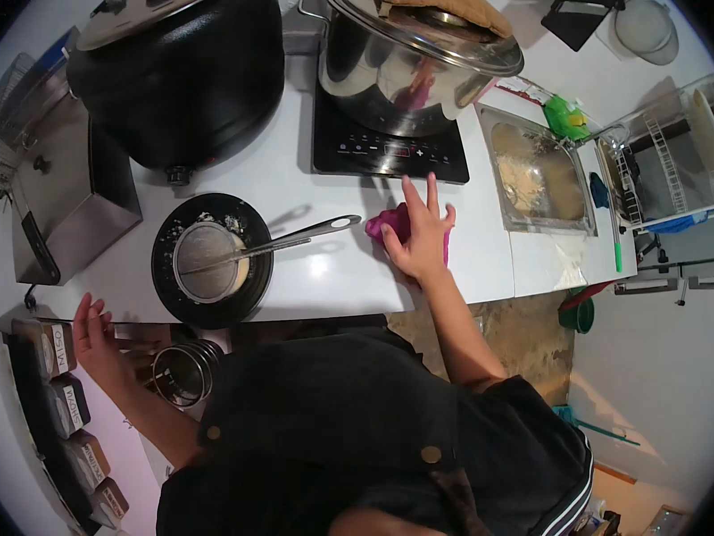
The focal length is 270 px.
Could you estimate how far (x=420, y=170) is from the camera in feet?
1.42

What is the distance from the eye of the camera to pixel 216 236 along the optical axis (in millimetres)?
378

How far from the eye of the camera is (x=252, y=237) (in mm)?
390

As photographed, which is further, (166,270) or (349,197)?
(349,197)

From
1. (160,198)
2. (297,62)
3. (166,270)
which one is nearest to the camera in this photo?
(166,270)

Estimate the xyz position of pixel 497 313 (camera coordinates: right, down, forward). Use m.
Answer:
(0.818, 0.264, 1.430)

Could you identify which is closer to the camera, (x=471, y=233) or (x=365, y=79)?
(x=365, y=79)

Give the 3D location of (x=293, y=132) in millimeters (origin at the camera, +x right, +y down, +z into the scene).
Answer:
(-117, -252, 456)

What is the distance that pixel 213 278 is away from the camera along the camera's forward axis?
0.38 meters

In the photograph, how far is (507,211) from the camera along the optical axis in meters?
0.54

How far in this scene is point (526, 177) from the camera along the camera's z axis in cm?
76.8

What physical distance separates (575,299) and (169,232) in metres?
1.96

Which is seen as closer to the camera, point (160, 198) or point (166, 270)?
point (166, 270)

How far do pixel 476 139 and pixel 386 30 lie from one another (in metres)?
0.40

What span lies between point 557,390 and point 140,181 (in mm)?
2414

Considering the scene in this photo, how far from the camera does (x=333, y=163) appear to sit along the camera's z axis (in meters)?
0.41

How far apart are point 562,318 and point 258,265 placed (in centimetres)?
193.4

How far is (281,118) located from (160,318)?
17.14 inches

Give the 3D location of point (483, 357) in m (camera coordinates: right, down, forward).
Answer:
(0.182, 0.128, 0.349)

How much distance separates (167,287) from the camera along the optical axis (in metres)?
0.34

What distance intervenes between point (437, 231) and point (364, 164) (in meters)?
0.16

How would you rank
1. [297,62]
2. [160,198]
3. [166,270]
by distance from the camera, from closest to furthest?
[166,270], [160,198], [297,62]

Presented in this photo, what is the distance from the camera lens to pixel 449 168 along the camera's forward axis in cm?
43.8
